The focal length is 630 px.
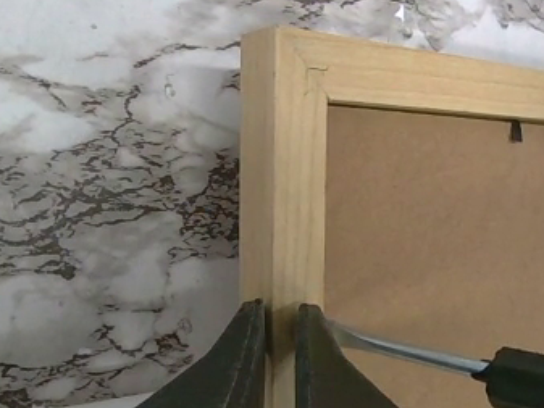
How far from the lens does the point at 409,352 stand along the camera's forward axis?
15.9cm

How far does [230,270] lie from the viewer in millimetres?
189

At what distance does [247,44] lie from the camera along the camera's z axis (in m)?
0.16

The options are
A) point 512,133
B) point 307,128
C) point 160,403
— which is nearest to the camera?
point 160,403

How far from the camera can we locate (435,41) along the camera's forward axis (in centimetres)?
24.2

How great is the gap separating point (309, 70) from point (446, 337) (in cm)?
9.9

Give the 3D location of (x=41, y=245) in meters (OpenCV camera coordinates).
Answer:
(-0.057, 0.011, 0.160)

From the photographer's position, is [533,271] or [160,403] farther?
[533,271]

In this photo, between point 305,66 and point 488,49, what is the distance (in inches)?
5.47

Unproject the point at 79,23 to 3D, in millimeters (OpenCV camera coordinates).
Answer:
(-49, -46, 167)

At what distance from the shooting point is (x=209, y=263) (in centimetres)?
18.6

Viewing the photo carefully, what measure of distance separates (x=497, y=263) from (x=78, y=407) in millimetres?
138

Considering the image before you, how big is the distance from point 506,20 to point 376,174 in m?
0.14

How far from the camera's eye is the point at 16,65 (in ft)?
0.52

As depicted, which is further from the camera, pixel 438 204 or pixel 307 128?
pixel 438 204

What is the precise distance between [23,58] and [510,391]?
13.7 centimetres

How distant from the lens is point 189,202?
0.18 m

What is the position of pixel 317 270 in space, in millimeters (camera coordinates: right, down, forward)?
(11, 16, 156)

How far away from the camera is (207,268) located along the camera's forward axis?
0.608 feet

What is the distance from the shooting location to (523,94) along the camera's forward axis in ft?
0.65

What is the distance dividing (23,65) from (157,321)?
7.4 centimetres

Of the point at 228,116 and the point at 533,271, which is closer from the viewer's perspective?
the point at 228,116

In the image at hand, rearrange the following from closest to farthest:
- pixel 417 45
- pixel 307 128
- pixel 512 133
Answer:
1. pixel 307 128
2. pixel 512 133
3. pixel 417 45
